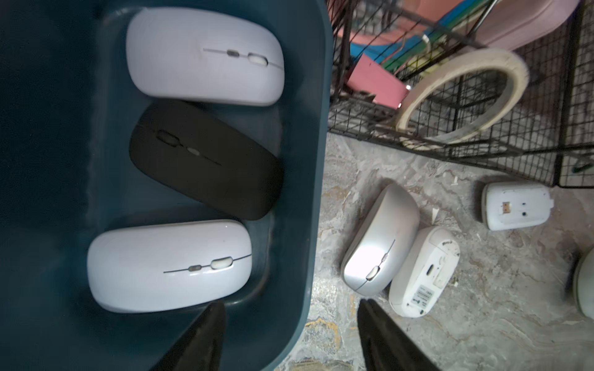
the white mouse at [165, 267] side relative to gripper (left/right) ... left
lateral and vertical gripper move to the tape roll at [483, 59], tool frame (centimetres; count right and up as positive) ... (13.2, 9.8)
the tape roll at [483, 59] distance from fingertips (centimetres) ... 19.4
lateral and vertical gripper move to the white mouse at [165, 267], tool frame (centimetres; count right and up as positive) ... (-8.8, -2.3)
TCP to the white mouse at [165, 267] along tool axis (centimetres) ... 4.5
